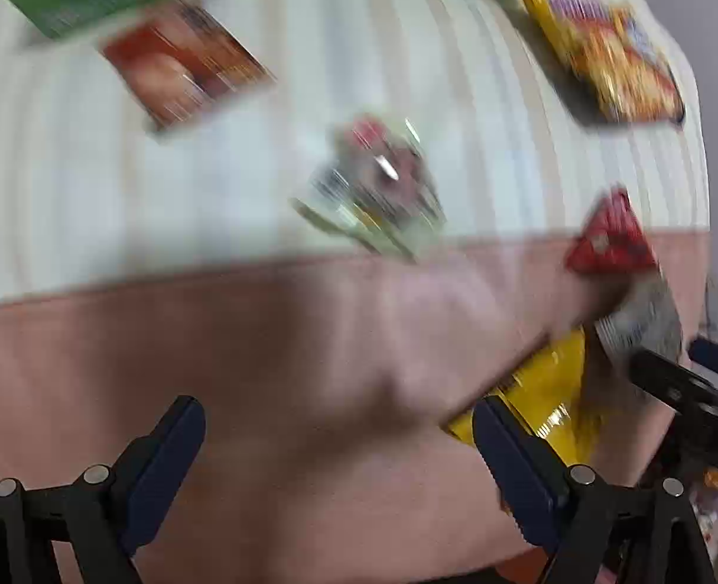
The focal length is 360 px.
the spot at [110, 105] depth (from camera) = 13.9 cm
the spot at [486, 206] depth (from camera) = 16.8 cm
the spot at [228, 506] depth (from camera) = 16.2 cm
